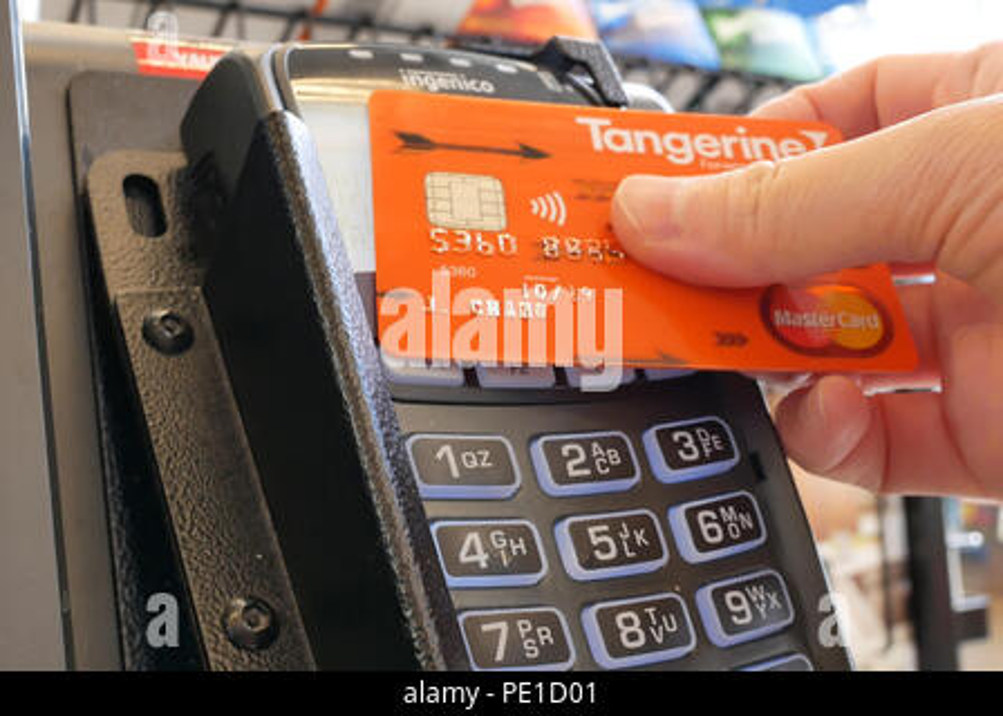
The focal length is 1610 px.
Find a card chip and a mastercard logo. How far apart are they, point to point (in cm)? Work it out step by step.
Card chip: at (464, 202), depth ≈ 25.8 cm
Mastercard logo: at (827, 321), depth ≈ 27.5 cm
Difference across the image ≈ 6.4 cm
Depth difference = 27.5 - 25.8 = 1.7 cm
Straight-line distance = √(difference across the image² + depth difference²) = √(6.4² + 1.7²) = 6.6 cm
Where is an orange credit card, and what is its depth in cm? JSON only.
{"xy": [563, 256], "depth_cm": 25.9}
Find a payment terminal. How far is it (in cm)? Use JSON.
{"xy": [466, 441], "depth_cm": 24.3}
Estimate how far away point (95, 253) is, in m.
0.250
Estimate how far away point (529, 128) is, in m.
0.266
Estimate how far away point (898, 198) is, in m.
0.266
